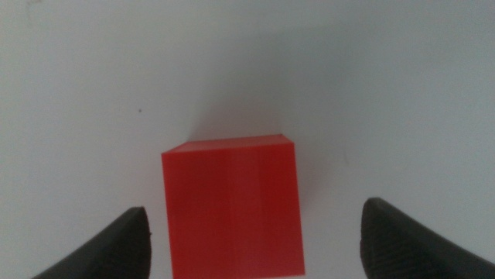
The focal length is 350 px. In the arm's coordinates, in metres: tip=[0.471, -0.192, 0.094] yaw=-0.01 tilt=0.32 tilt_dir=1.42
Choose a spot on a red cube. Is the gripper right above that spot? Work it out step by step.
Red cube: pixel (234, 215)
Spot straight below the gripper: (256, 218)
Error right in the picture ≈ -0.008 m
Error up in the picture ≈ 0.001 m
Picture right, in the arm's axes = (cos(yaw), sin(yaw)) = (cos(-0.01), sin(-0.01)) = (1.000, -0.010)
Picture up, in the arm's axes = (-sin(yaw), cos(yaw)) = (0.010, 1.000)
Move = error right × picture right + error up × picture up = -0.008 × (1.000, -0.010) + 0.001 × (0.010, 1.000) = (-0.008, 0.001) m
New position = tip + move = (0.471, -0.192) + (-0.008, 0.001) = (0.463, -0.191) m
Distance to move = √((-0.008)² + 0.001²) = 0.008 m
Lined up (within 0.02 m)? 0.008 < 0.02, so yes
